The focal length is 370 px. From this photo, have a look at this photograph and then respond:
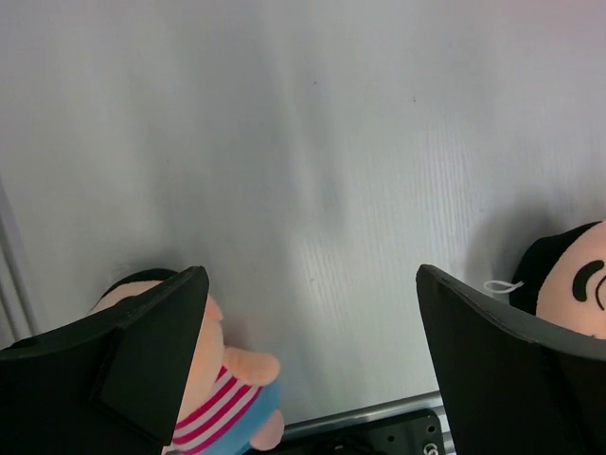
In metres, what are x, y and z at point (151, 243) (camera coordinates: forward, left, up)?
(0.314, 0.133, -0.013)

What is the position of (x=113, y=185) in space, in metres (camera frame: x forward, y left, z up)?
(0.305, 0.162, 0.035)

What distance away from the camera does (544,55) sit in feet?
1.028

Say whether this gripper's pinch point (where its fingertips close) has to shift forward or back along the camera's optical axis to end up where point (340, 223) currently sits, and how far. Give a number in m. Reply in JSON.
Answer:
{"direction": "forward", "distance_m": 0.174}

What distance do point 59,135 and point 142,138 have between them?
6.6 cm

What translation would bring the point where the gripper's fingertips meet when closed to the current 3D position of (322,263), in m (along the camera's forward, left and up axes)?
(0.179, -0.012, -0.012)

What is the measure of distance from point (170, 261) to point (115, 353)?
247 mm

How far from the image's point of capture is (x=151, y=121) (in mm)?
299

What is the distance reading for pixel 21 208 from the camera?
0.302 m

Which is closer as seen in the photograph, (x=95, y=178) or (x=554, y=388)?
(x=554, y=388)

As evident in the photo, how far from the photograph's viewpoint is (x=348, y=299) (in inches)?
13.17

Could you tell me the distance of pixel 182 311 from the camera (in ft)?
0.403

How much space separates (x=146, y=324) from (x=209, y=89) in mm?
247

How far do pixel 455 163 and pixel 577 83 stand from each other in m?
0.126

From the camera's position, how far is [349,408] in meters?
0.352

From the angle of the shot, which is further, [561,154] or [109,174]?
[561,154]

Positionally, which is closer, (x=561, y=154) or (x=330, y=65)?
(x=330, y=65)

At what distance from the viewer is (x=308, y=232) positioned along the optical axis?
32.3 centimetres

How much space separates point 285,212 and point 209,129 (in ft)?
0.305

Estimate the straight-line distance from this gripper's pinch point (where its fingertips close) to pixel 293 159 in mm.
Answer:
180

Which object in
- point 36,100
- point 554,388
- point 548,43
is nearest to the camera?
point 554,388

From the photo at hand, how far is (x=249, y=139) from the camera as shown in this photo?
0.307 meters

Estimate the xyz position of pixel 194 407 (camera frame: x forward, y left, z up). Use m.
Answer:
(0.263, 0.081, -0.128)

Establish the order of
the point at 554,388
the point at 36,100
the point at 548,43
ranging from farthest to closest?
the point at 548,43 → the point at 36,100 → the point at 554,388

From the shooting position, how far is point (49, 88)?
0.290 metres

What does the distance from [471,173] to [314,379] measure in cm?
23.5

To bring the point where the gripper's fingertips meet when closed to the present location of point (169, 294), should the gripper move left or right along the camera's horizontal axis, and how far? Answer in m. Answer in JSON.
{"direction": "left", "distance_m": 0.043}
